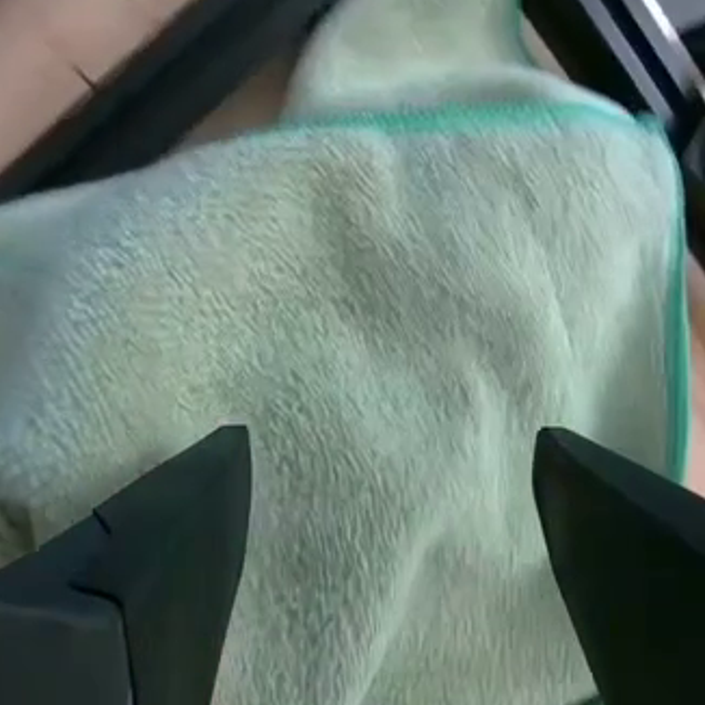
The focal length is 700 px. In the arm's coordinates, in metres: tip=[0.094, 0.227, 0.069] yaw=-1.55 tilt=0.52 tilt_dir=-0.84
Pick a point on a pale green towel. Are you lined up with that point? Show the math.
Pale green towel: at (290, 338)
Spot straight below the gripper: (325, 434)
Error right in the image ≈ -0.006 m
Error up in the image ≈ 0.019 m
Image right, in the arm's axes = (cos(yaw), sin(yaw)) = (cos(-1.55), sin(-1.55)) = (0.021, -1.000)
Image up, in the arm's axes = (-sin(yaw), cos(yaw)) = (1.000, 0.021)
Move = error right × image right + error up × image up = -0.006 × (0.021, -1.000) + 0.019 × (1.000, 0.021) = (0.019, 0.006) m
Goal = tip + move = (0.094, 0.227) + (0.019, 0.006) = (0.113, 0.233) m
Length of the move = √(0.019² + 0.006²) = 0.01992 m
Lined up (within 0.02 m)? 0.01992 < 0.02, so yes
